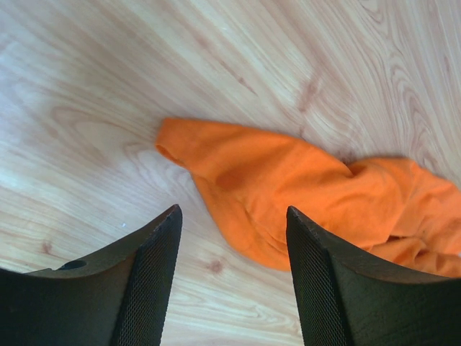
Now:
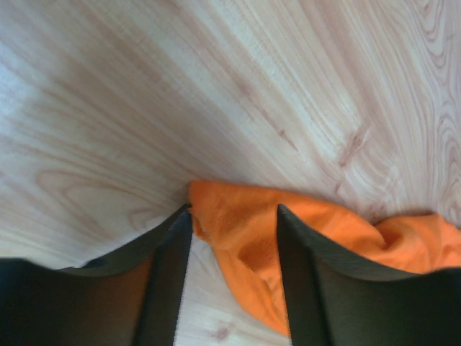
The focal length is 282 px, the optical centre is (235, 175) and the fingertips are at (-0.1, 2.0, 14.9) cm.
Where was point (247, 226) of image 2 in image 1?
[219, 156]
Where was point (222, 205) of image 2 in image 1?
[194, 138]
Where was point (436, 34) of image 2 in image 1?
out of view
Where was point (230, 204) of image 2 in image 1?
[201, 137]
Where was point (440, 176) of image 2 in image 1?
[405, 126]
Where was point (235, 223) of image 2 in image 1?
[208, 152]
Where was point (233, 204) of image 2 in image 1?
[203, 137]
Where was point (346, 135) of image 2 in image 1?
[301, 83]
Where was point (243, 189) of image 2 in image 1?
[211, 125]
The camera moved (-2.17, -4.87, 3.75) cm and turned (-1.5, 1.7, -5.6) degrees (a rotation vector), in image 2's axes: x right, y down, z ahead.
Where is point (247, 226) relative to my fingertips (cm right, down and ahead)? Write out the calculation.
In image 1: (219, 156)
Lens distortion: small
Without the rotation = (219, 156) rotated by (1.5, -1.7, 5.6) degrees = (213, 147)
Disparity in y = 147 - 226 = -79 px
Pixels from centre = 147 - 175 = -28 px
Depth = (focal length * move down - pixels from centre * move ahead) / disparity = (282 * (-4.87) - (-28) * 3.75) / (-79) = (-1373.34 - (-105)) / (-79) = -1268.34 / (-79) = 16.1 cm
Right of the camera = (x - centre x) * depth / focal length = (247 - 235) * 16.1 / 282 = 0.7 cm
Down from the camera = (y - centre y) * depth / focal length = (226 - 175) * 16.1 / 282 = 2.9 cm
From the fingertips = (right, down, depth) - fingertips = (0.7, 2.9, 16.1) - (-0.1, 2.0, 14.9) = (0.8, 0.9, 1.2) cm
Between the fingers? maybe
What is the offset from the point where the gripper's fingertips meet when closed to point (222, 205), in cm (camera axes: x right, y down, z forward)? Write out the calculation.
In image 1: (194, 138)
Lens distortion: small
Without the rotation = (194, 138) rotated by (1.5, -1.7, 5.6) degrees = (189, 126)
Disparity in y = 126 - 205 = -79 px
Pixels from centre = 126 - 175 = -49 px
Depth = (focal length * move down - pixels from centre * move ahead) / disparity = (282 * (-4.87) - (-49) * 3.75) / (-79) = (-1373.34 - (-183.75)) / (-79) = -1189.59 / (-79) = 15.1 cm
Right of the camera = (x - centre x) * depth / focal length = (222 - 235) * 15.1 / 282 = -0.7 cm
Down from the camera = (y - centre y) * depth / focal length = (205 - 175) * 15.1 / 282 = 1.6 cm
From the fingertips = (right, down, depth) - fingertips = (-0.7, 1.6, 15.1) - (-0.1, 2.0, 14.9) = (-0.6, -0.4, 0.2) cm
Between the fingers? yes
